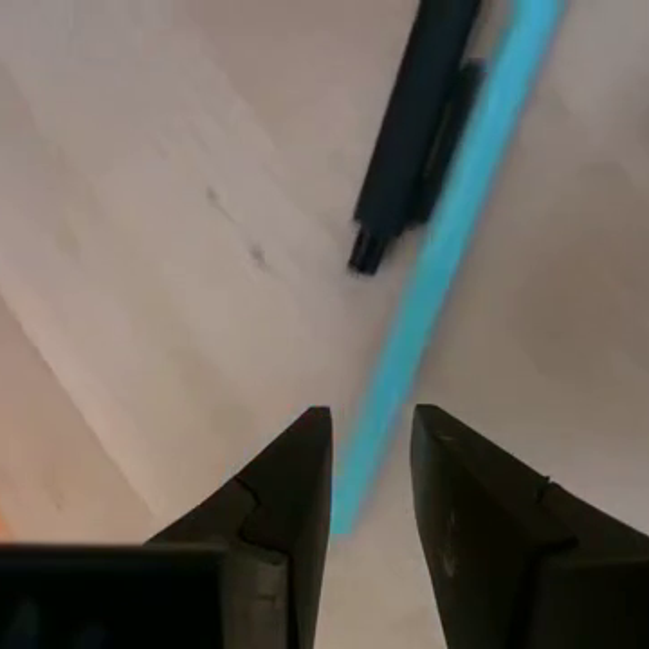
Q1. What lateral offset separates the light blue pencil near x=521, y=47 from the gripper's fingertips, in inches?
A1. From here, 0.9 in right.

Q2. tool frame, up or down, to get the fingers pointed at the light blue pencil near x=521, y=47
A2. Move the gripper up.

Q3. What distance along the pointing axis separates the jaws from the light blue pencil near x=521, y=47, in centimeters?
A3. Around 1.1 cm to go.

